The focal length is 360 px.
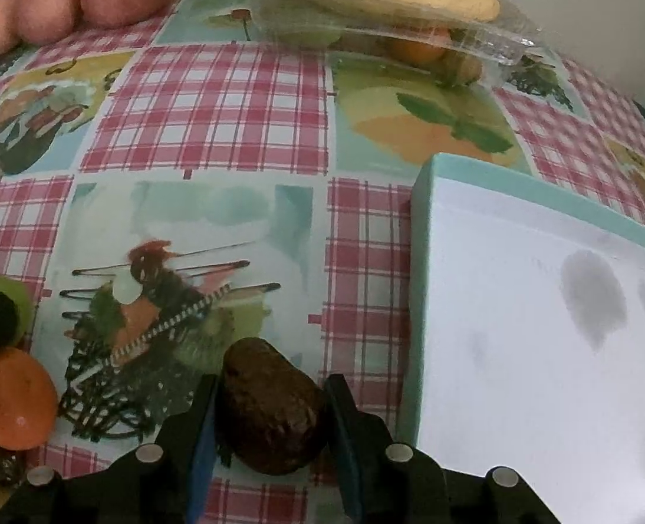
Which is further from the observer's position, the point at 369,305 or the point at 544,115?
the point at 544,115

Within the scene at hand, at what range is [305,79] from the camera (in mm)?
188

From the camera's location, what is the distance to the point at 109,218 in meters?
0.139

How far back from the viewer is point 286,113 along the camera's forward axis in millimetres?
171

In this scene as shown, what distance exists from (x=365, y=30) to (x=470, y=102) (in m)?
0.080

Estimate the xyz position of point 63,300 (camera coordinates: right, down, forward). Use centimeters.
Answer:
(-10.8, 1.5, 12.3)

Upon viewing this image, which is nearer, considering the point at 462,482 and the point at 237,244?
the point at 462,482

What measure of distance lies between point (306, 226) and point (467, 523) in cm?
11.9

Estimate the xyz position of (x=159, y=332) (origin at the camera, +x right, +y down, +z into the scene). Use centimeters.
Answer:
(-6.1, 2.6, 12.5)

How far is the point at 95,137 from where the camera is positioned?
15.7 centimetres

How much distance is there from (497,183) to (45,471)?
0.575 ft

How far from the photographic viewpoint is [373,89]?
0.191m

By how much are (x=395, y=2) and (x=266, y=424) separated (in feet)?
0.654

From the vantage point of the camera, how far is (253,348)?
10.6 cm

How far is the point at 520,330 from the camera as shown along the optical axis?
0.135 metres

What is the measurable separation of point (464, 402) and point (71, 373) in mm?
153

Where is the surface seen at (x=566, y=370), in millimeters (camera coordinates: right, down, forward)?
(113, 45, 131)

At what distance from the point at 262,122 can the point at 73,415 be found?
0.157m

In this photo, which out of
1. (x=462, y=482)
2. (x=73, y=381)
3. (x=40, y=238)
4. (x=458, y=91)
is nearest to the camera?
(x=462, y=482)

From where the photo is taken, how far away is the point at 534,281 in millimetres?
145

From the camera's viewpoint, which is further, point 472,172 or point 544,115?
point 544,115

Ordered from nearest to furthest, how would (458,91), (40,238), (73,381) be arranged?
(73,381)
(40,238)
(458,91)

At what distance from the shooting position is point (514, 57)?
0.173 m
